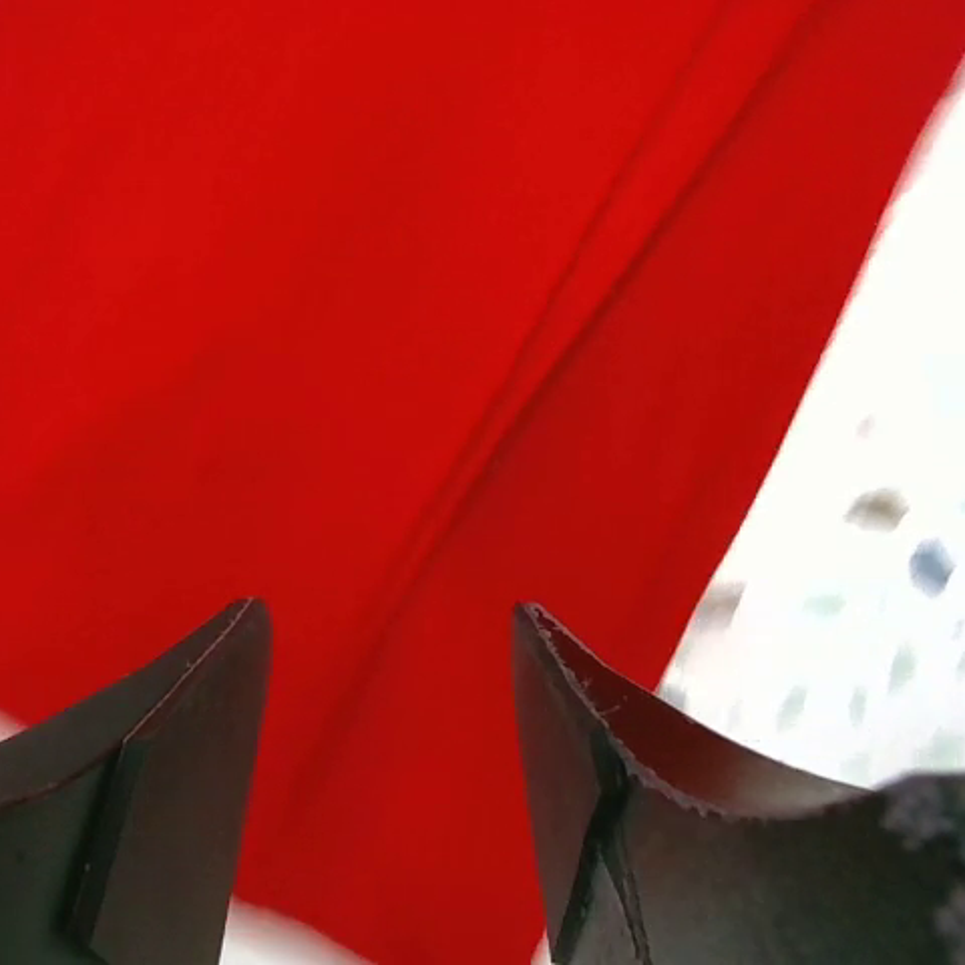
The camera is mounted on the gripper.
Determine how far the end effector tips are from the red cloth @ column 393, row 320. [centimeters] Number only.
15.4
